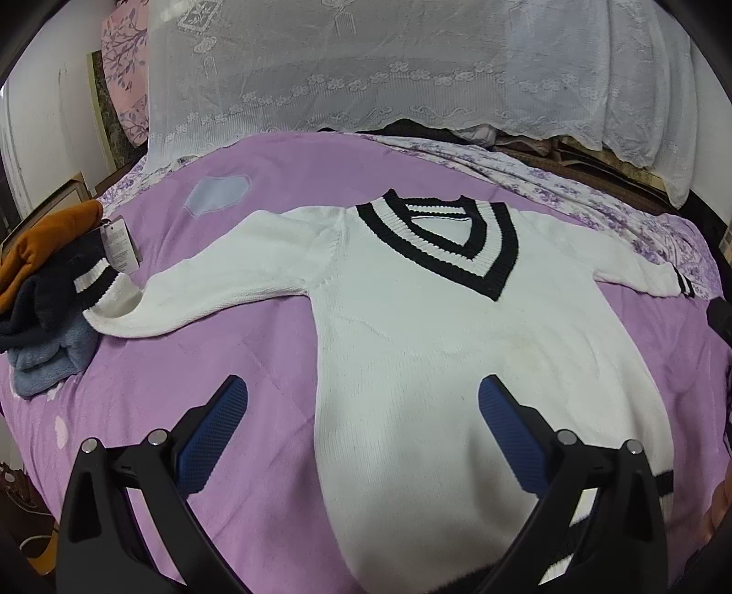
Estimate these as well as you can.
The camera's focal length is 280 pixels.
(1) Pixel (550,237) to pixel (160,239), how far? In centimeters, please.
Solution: 60 centimeters
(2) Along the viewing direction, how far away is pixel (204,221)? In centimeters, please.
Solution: 38 centimeters
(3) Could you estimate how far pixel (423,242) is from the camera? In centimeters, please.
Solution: 33 centimeters
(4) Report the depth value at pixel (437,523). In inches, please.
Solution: 5 inches
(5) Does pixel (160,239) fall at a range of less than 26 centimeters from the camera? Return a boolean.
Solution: False
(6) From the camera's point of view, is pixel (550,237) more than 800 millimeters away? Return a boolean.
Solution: False
